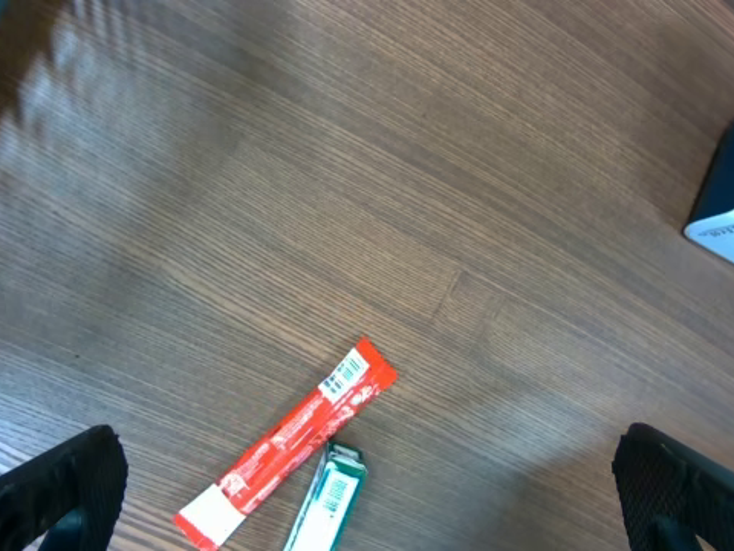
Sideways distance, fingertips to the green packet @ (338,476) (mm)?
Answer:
left by 19
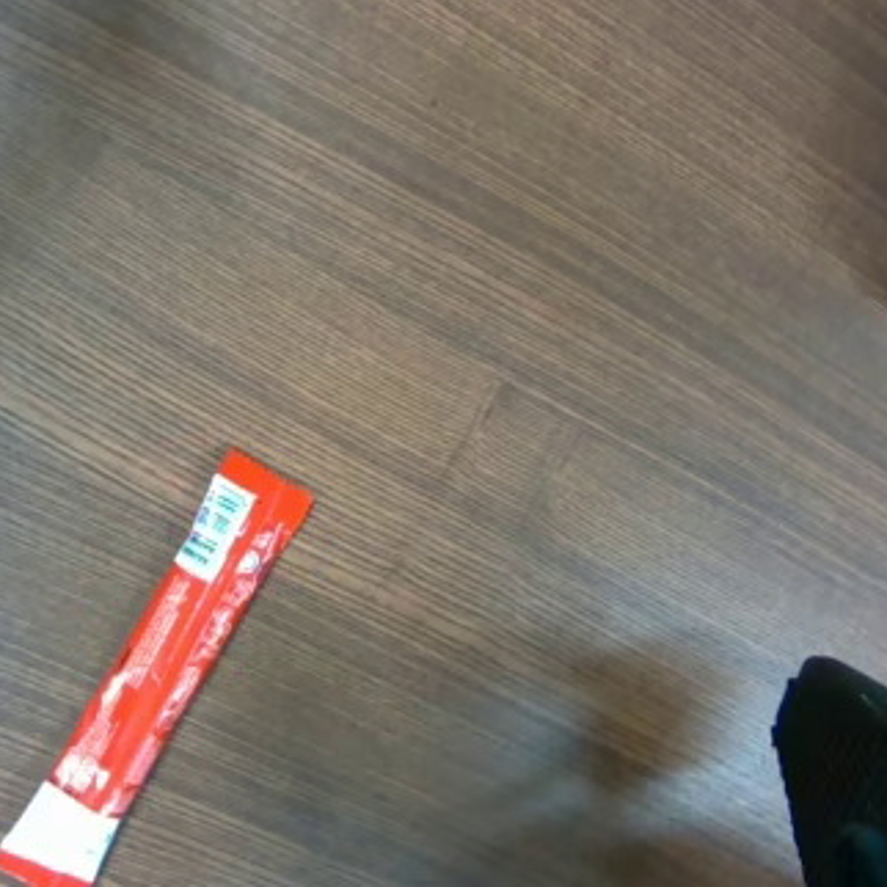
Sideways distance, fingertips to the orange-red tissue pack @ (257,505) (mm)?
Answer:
left by 29
